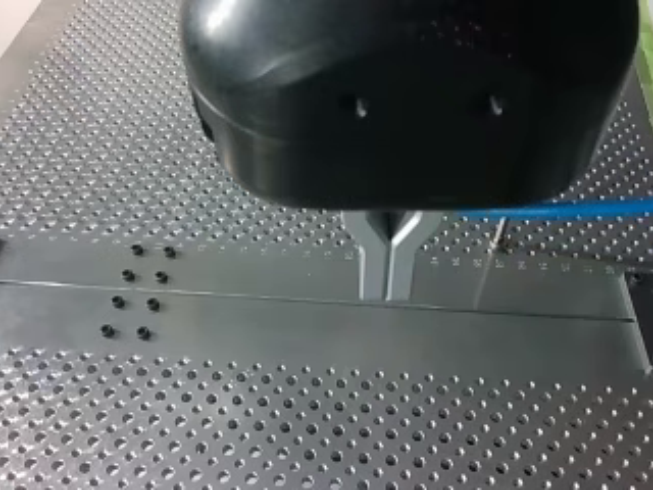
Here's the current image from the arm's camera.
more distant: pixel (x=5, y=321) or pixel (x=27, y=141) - pixel (x=27, y=141)
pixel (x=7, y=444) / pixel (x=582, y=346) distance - 46 cm
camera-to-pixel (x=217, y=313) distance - 54 cm
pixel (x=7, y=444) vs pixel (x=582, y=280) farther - pixel (x=582, y=280)
